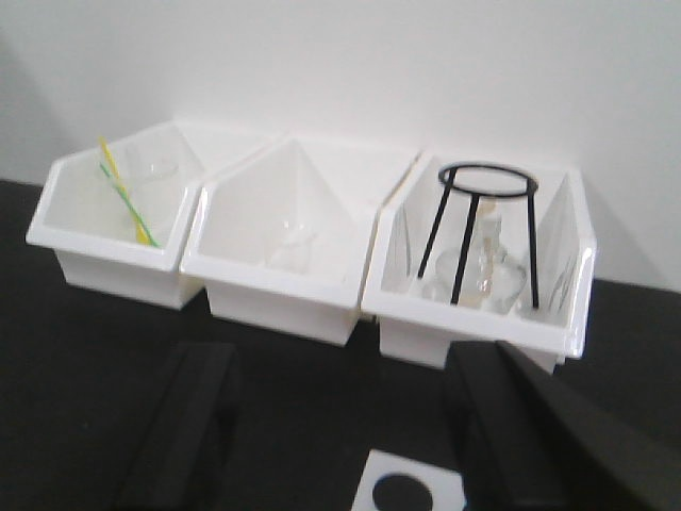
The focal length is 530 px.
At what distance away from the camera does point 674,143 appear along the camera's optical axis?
0.495 m

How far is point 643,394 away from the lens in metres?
0.399

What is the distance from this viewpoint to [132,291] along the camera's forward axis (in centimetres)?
48.8

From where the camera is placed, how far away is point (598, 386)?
40.5 centimetres

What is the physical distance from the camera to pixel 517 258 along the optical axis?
481 mm

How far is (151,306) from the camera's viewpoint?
48.7 cm

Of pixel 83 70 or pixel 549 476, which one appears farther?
pixel 83 70

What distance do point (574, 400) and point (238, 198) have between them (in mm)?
433

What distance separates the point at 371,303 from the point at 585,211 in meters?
0.193

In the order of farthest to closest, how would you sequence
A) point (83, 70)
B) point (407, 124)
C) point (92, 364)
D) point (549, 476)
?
point (83, 70) > point (407, 124) > point (92, 364) > point (549, 476)

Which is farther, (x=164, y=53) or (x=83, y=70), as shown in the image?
(x=83, y=70)

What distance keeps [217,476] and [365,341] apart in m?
0.361

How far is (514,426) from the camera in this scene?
3.36 inches

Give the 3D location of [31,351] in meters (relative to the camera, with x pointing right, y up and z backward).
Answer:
(-0.245, -0.091, -0.422)

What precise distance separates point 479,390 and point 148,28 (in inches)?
25.04

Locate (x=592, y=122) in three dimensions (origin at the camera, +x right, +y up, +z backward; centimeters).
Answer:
(24.2, 11.0, -50.9)

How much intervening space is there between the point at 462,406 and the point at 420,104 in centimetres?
49.1

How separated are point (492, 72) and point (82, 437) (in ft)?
1.524

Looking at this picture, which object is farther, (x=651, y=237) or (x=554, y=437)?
(x=651, y=237)

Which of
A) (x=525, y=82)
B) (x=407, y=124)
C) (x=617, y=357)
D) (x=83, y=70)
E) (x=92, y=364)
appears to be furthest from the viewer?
(x=83, y=70)

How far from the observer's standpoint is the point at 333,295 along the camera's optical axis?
1.314 feet

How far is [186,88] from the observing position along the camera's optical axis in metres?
0.631

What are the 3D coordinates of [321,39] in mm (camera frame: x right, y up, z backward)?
(-19, 209, -558)
